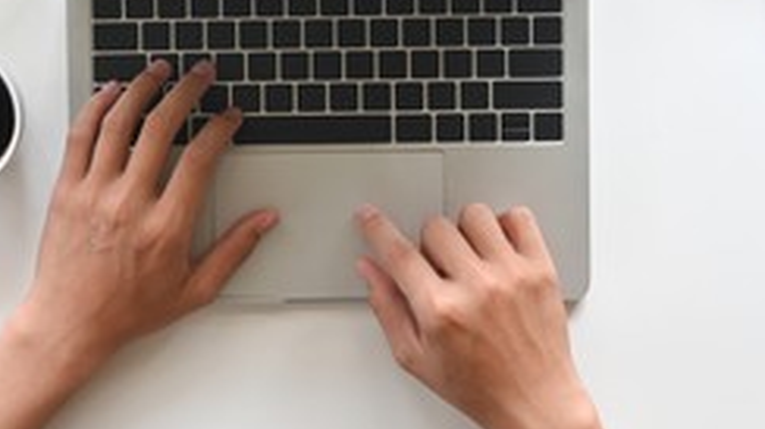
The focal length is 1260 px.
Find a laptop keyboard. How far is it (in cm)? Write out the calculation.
Pixel: (349, 51)
Endpoints: (92, 32), (562, 64)
Size in pixels = sqrt((562 - 92)**2 + (64 - 32)**2) = 471 px
Physical size ~ 26.8 cm
Depth = focal length * physical size / size in pixels = 1260 * 26.8 / 471 = 71.7 cm
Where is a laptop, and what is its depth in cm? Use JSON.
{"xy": [349, 26], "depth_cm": 71.7}
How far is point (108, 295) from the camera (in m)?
0.72
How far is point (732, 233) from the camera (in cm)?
73.6
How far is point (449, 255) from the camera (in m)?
0.71
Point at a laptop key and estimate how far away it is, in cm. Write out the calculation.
Pixel: (315, 129)
Endpoints: (239, 129), (390, 129)
Size in pixels = 390 - 239 = 151 px
Physical size ~ 8.6 cm
Depth = focal length * physical size / size in pixels = 1260 * 8.6 / 151 = 71.8 cm
